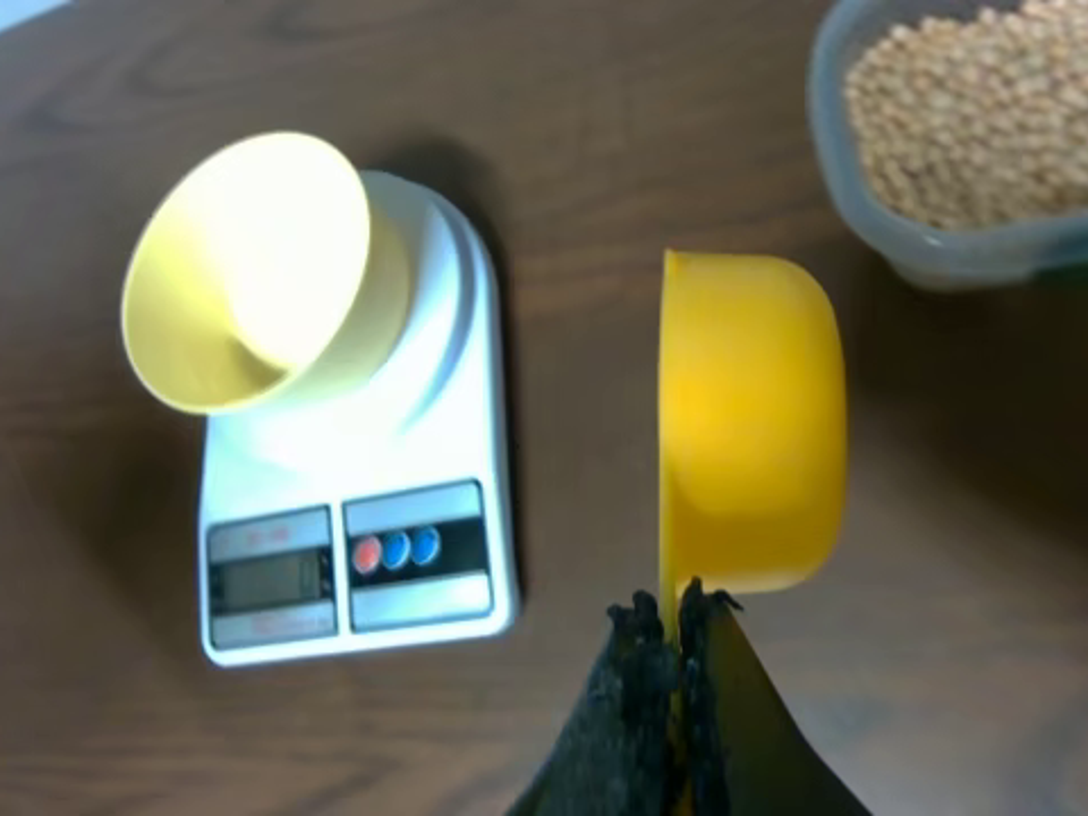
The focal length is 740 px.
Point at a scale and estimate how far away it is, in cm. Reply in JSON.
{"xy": [354, 547], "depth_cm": 31.1}
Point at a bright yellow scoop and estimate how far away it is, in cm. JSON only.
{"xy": [753, 375], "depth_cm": 10.2}
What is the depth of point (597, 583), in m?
0.296
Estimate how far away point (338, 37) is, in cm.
43.6
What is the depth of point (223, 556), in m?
0.328
